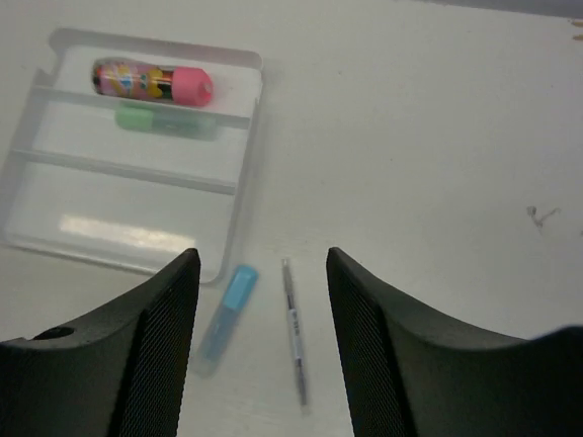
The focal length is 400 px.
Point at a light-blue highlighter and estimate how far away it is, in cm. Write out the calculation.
Position in the image: (226, 319)
Edge pixels: (201, 373), (250, 266)
Apparent size = √((250 − 201)² + (373 − 266)²) = 118 px
True size ≈ 11.9 cm
Distance from the camera = focal length × true size / apparent size = 400 × 11.9 / 118 = 40.3 cm
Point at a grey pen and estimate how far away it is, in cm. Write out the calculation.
Position in the image: (292, 331)
Edge pixels: (285, 259), (305, 408)
Apparent size = √((305 − 285)² + (408 − 259)²) = 150 px
True size ≈ 14.9 cm
Distance from the camera = focal length × true size / apparent size = 400 × 14.9 / 150 = 39.7 cm
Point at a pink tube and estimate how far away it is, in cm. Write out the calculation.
Position in the image: (150, 82)
Edge pixels: (92, 74), (213, 89)
Apparent size = √((213 − 92)² + (89 − 74)²) = 122 px
True size ≈ 13.5 cm
Distance from the camera = focal length × true size / apparent size = 400 × 13.5 / 122 = 44.3 cm
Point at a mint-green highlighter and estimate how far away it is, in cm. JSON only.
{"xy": [166, 119], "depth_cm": 45.4}
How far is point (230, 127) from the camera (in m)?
0.465
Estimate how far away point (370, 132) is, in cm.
45.9
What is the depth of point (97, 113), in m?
0.478
